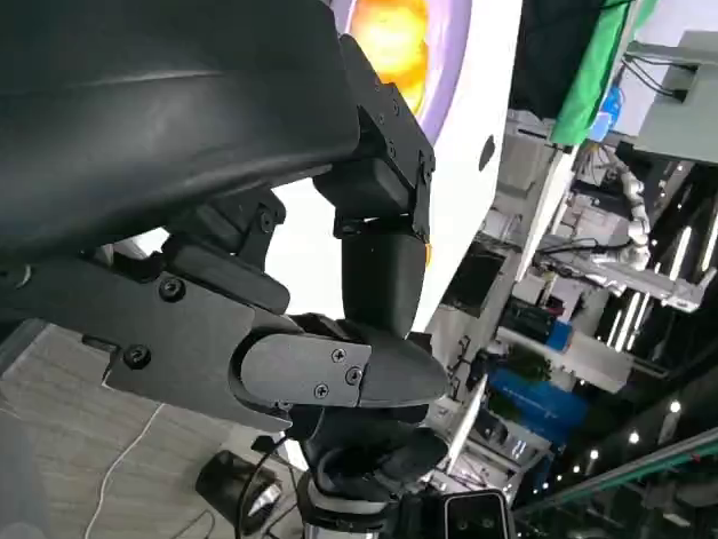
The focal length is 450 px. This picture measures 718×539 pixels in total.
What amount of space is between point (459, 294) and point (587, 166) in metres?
0.865

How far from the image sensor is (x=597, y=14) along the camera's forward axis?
758 mm

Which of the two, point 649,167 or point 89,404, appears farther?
point 649,167

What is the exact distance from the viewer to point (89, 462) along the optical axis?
45.78 inches

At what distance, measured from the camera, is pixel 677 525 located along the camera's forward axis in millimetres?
3124

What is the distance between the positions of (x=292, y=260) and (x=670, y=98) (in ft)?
4.380

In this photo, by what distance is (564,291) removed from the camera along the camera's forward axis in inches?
178.77

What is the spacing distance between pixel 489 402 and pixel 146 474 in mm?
3938

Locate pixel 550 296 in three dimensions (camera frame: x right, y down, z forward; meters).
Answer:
(1.959, 0.283, 4.564)

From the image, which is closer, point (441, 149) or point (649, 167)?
point (441, 149)

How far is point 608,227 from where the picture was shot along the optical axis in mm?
3794

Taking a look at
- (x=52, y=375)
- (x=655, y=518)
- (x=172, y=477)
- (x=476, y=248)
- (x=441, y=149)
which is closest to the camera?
(x=441, y=149)

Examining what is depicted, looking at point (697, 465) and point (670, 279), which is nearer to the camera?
point (670, 279)

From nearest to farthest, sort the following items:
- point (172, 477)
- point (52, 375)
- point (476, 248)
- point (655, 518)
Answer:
point (52, 375) < point (172, 477) < point (476, 248) < point (655, 518)

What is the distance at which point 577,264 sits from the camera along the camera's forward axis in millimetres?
2012

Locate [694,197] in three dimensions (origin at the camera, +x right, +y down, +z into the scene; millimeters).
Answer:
(3160, -682, 4141)

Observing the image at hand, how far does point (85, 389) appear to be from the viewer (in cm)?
107.3

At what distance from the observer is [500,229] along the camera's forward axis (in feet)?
6.789

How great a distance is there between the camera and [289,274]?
0.323 metres

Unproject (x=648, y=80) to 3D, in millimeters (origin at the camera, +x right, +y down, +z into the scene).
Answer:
(824, -539, 1256)

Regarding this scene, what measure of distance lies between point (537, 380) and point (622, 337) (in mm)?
905

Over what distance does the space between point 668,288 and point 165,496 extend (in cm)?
210.7

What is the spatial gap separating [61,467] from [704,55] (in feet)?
6.462
